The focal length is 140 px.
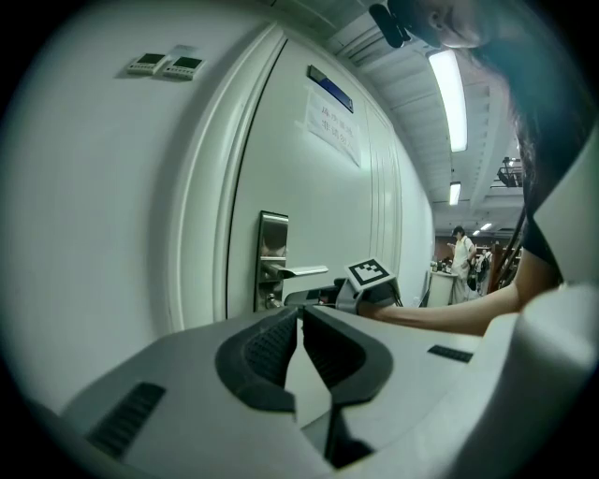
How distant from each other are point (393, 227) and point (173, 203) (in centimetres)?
96.2

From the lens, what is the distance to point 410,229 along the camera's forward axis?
1.06 meters

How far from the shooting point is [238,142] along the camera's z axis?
0.844 ft

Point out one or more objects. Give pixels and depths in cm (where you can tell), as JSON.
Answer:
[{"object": "lock plate", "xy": [272, 254], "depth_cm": 30.9}, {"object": "person", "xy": [461, 254]}, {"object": "paper notice", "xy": [331, 124], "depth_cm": 43.4}]

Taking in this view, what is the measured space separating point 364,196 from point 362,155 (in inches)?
7.85

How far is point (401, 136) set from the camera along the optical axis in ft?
3.69

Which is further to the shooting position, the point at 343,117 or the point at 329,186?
the point at 343,117

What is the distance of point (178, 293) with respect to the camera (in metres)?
0.19

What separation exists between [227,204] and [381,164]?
81.7cm

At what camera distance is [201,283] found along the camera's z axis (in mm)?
220

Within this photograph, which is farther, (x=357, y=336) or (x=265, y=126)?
(x=265, y=126)

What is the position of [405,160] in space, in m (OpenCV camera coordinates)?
(1.030, -0.772, 1.094)

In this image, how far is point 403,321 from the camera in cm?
15.3

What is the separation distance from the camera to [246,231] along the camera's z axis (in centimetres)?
28.2

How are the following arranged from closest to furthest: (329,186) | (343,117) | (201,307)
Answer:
(201,307) < (329,186) < (343,117)

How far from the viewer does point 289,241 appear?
0.35m

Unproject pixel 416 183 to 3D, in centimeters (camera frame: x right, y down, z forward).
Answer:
(134.3, -64.4, 131.8)

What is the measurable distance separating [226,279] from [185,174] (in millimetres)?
208
